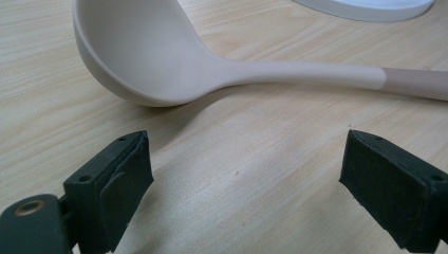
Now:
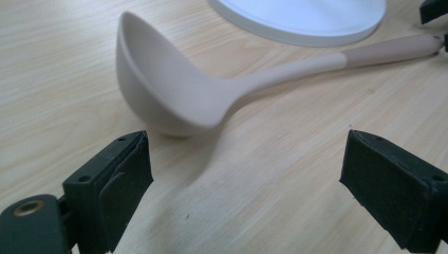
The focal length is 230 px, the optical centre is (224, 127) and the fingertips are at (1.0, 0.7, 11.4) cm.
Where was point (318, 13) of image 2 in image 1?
out of view
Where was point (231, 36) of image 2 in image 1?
[276, 4]
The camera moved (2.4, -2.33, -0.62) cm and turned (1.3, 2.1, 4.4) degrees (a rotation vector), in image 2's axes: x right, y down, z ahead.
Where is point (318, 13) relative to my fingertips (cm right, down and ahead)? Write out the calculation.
In image 1: out of view, so can't triangulate
Estimated depth ~ 23.1 cm
Right of the camera ~ 9.6 cm
Down from the camera ~ -11.5 cm
From the fingertips = (right, down, depth) - fingertips = (9.6, -11.5, 23.1) - (1.0, 0.7, 11.4) = (8.6, -12.2, 11.7) cm
Between the fingers? no
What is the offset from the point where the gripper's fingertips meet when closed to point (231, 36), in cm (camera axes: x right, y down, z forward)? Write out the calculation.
In image 1: (276, 4)
Lens distortion: small
With the camera's turn undone = (276, 4) rotated by (-1.3, -2.1, -4.4) degrees = (257, 8)
Parallax in y = 8 - 36 = -28 px
Pixels from centre = 8 - 127 = -119 px
Depth = (focal length * move down - pixels from centre * move ahead) / parallax = (230 * (-2.33) - (-119) * (-0.62)) / (-28) = (-535.9 - 73.78) / (-28) = -609.68 / (-28) = 21.8 cm
Right of the camera = (x - centre x) * depth / focal length = (231 - 224) * 21.8 / 230 = 0.7 cm
Down from the camera = (y - centre y) * depth / focal length = (36 - 127) * 21.8 / 230 = -8.6 cm
From the fingertips = (right, down, depth) - fingertips = (0.7, -8.6, 21.8) - (1.0, 0.7, 11.4) = (-0.3, -9.3, 10.4) cm
Between the fingers? no
